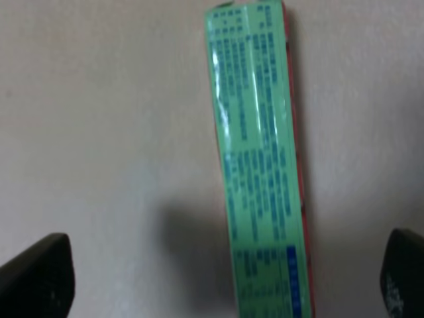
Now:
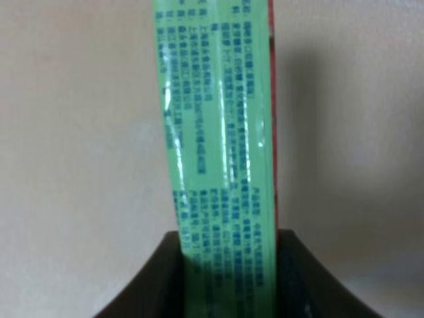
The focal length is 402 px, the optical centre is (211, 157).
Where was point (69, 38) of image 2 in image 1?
[37, 71]
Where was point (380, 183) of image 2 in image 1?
out of view
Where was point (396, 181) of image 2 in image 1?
out of view
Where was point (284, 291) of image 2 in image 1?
on the gripper
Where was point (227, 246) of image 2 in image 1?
moved
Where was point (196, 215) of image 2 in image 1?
moved
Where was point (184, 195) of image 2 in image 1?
moved
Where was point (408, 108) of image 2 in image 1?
out of view
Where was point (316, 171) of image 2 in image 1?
[362, 213]
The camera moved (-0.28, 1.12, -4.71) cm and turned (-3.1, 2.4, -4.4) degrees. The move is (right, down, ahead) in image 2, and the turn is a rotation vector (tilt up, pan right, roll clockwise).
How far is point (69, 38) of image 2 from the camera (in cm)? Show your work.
Same point in image 1: (37, 71)
Lens distortion: small
Corrected for the turn = (37, 71) rotated by (3.1, -2.4, 4.4) degrees = (22, 32)
Parallax in x = 22 - 69 = -47 px
Pixels from centre = 22 - 211 = -189 px
Depth = (focal length * move right - pixels from centre * move ahead) / parallax = (402 * (-0.28) - (-189) * (-4.71)) / (-47) = (-112.56 - 890.19) / (-47) = -1002.75 / (-47) = 21.3 cm
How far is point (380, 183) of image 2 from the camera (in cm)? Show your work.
Same point in image 1: out of view, so can't triangulate
Estimated depth ~ 22.1 cm
